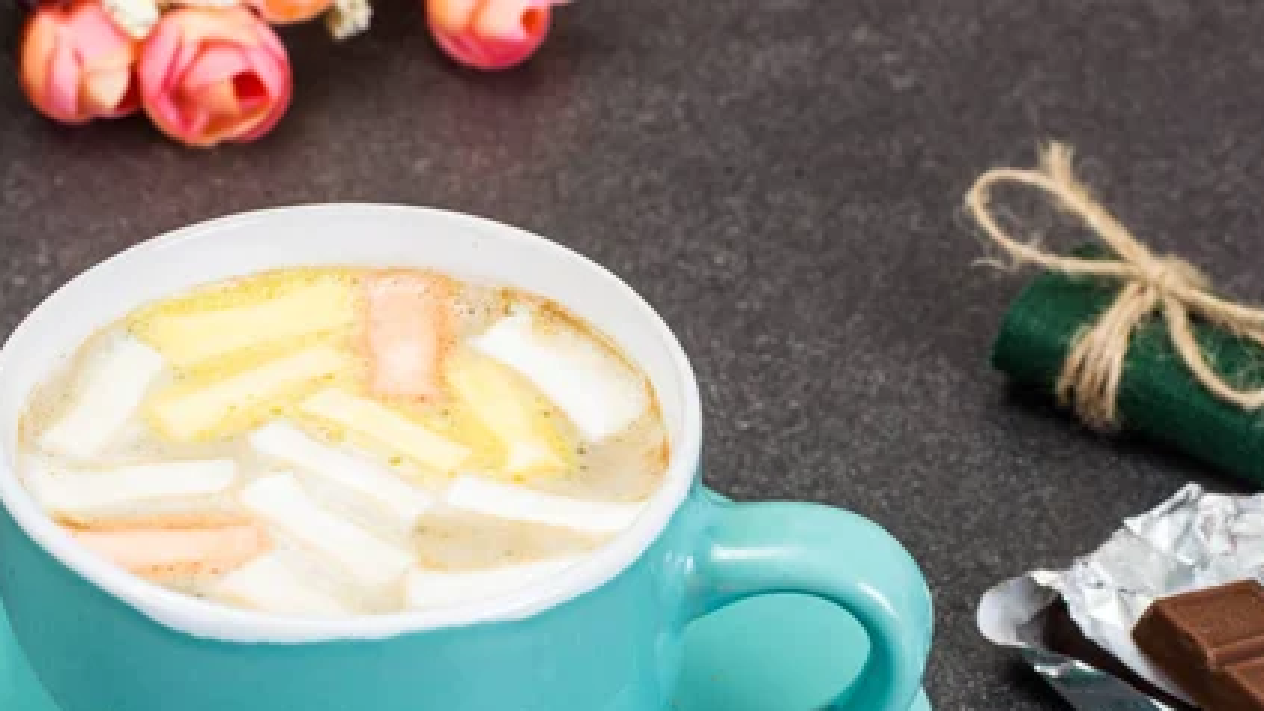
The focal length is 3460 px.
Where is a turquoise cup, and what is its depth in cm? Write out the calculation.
Pixel: (410, 706)
Opposite edges: (16, 652), (921, 661)
Span in pixels = √((921 - 16)² + (661 - 652)²) = 905 px
Actual span ≈ 10.9 cm
Depth = focal length × actual span / span in pixels = 3460 × 10.9 / 905 = 41.7 cm
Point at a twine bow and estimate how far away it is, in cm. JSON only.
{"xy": [1145, 300], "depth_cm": 56.3}
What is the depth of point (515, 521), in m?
0.43
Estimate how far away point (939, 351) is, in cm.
59.1
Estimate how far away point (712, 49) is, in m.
0.68
